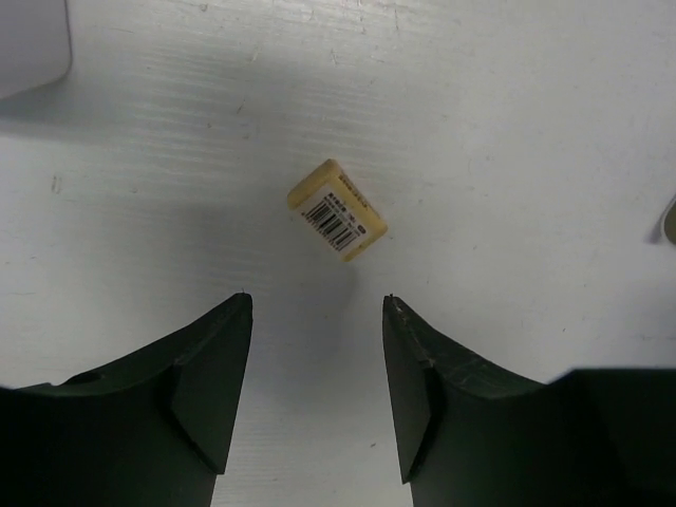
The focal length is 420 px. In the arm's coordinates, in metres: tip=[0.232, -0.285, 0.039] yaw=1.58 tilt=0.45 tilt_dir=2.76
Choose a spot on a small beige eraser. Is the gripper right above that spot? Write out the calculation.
Small beige eraser: pixel (327, 200)
Going straight down, the gripper lands at: (306, 269)
Error right in the picture: about 0.007 m
Error up in the picture: about 0.035 m
Picture right, in the arm's axes = (cos(yaw), sin(yaw)) = (cos(1.58), sin(1.58)) = (-0.009, 1.000)
Picture up, in the arm's axes = (-sin(yaw), cos(yaw)) = (-1.000, -0.009)
Move = error right * picture right + error up * picture up = 0.007 * (-0.009, 1.000) + 0.035 * (-1.000, -0.009) = (-0.035, 0.007) m
Goal = tip + move = (0.232, -0.285) + (-0.035, 0.007) = (0.197, -0.278) m
Distance to move = sqrt((-0.035)^2 + 0.007^2) = 0.036 m
Lined up (within 0.02 m)? 0.036 >= 0.02, so no
